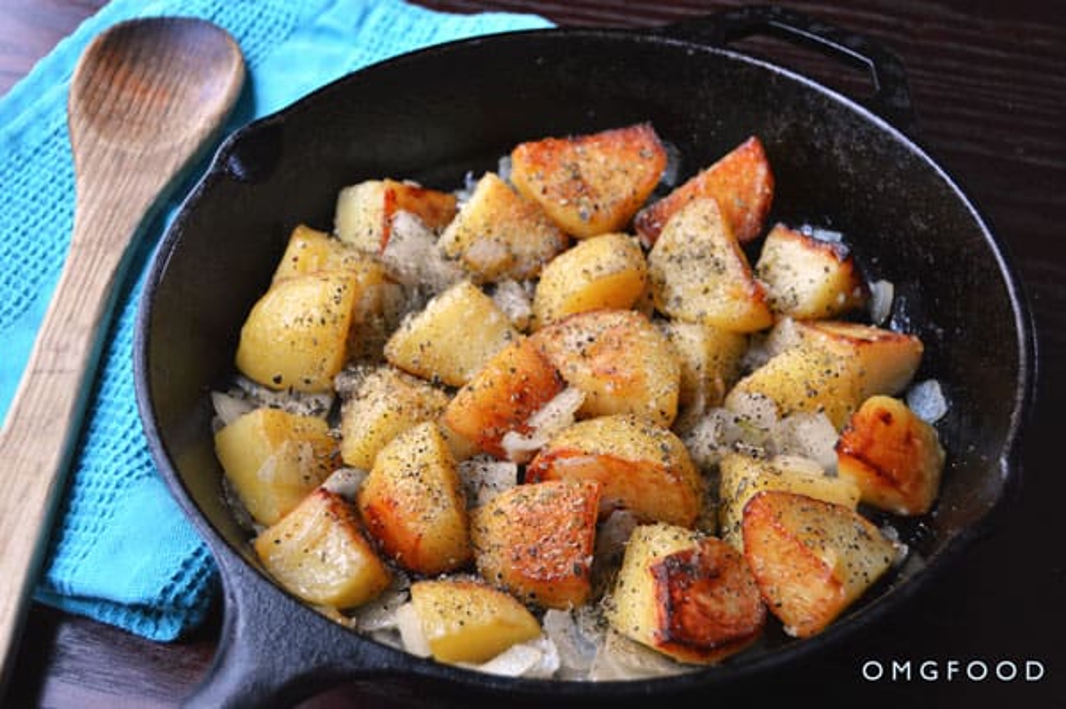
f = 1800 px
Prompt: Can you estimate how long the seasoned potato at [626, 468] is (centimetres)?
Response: 4.7cm.

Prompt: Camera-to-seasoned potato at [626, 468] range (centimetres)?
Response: 52.4cm.

